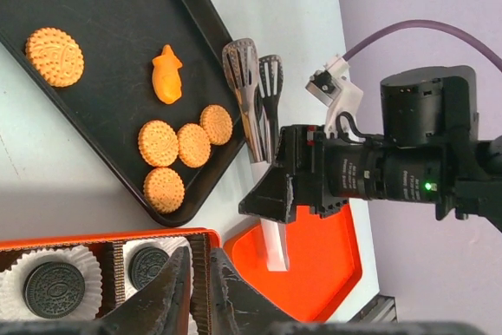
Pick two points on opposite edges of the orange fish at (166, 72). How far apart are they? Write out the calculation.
Physical size ≈ 6.5 cm
Endpoints: (166, 44), (166, 103)
Size in pixels = 103 - 44 = 59 px
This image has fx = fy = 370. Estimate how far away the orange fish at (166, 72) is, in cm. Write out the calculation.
Depth = focal length * physical size / size in pixels = 370 * 6.5 / 59 = 40.8 cm
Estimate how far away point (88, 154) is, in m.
0.342
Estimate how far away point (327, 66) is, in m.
0.383
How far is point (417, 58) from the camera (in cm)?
69.3
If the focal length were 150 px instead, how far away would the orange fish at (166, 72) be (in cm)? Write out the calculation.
Depth = focal length * physical size / size in pixels = 150 * 6.5 / 59 = 16.5 cm
